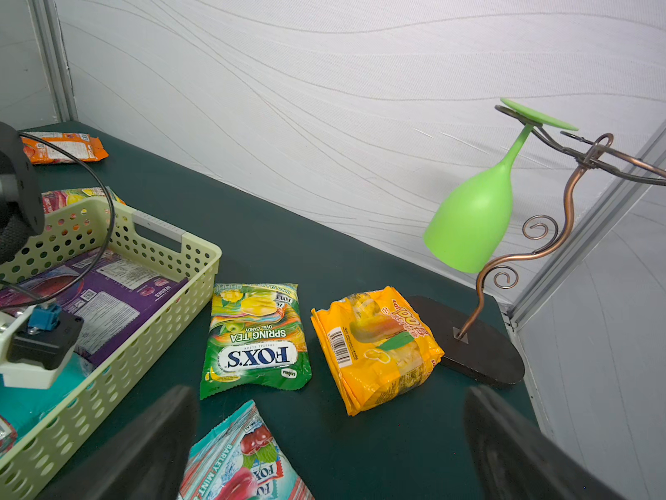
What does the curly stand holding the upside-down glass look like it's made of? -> It looks like copper-coloured metal, bent into curls.
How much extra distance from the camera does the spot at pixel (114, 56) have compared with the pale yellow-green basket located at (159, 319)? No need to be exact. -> Approx. 0.31 meters.
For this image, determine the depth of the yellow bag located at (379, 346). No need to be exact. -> Approx. 0.39 meters.
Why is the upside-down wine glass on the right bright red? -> It isn't red; the upside-down glass is bright green.
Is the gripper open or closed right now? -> It looks open.
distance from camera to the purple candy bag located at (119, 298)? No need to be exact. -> Approx. 0.35 meters.
